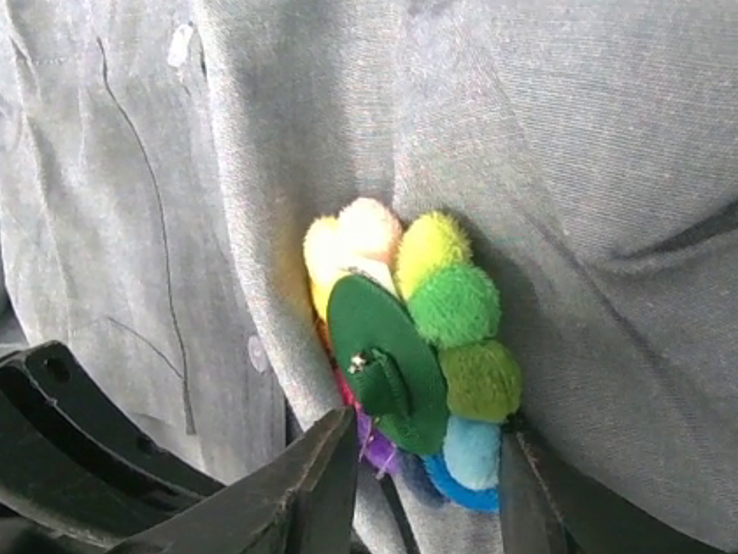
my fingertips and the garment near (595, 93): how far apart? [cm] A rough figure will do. The gap is 8 cm.
